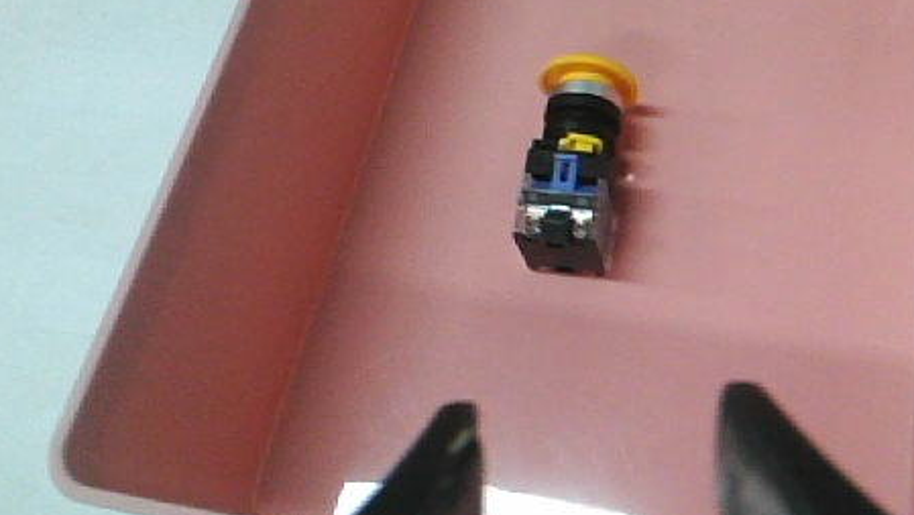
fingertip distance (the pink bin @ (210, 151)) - 0.223 m
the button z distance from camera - 0.348 m
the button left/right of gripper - left
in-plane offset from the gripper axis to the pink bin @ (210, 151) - left: 0.118 m, down: 0.022 m
